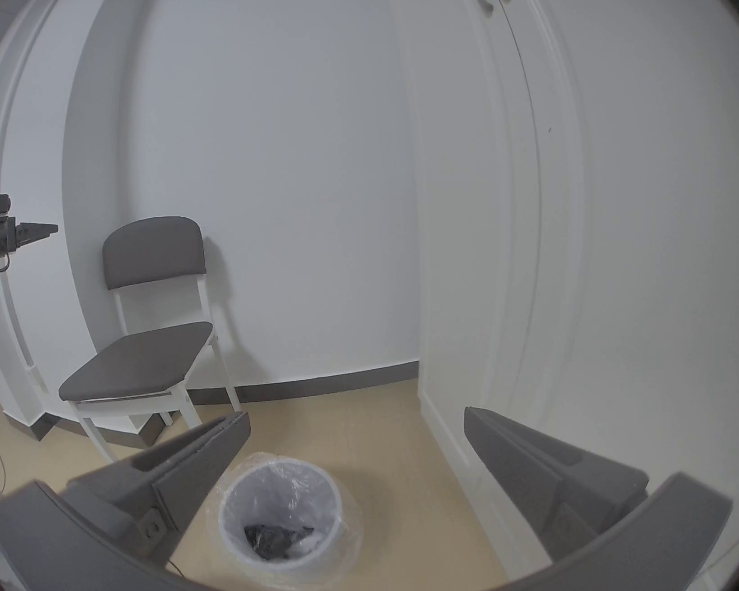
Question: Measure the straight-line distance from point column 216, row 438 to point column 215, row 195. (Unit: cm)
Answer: roughly 85.9 centimetres

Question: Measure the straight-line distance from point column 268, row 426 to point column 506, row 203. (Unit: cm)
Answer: roughly 98.0 centimetres

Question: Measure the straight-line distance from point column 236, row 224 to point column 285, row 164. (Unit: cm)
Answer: roughly 26.1 centimetres

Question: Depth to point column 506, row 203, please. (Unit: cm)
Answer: roughly 30.4 centimetres

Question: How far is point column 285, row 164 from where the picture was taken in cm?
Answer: roughly 68.9 centimetres

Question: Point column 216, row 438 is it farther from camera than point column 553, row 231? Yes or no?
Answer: no

